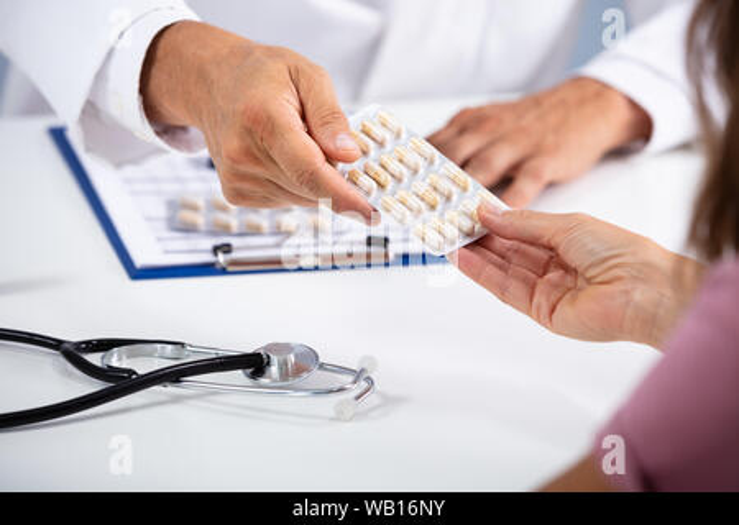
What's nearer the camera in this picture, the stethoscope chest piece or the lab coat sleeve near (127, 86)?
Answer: the stethoscope chest piece
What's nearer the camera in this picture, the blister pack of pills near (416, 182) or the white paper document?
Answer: the blister pack of pills
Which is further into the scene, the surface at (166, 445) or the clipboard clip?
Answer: the clipboard clip
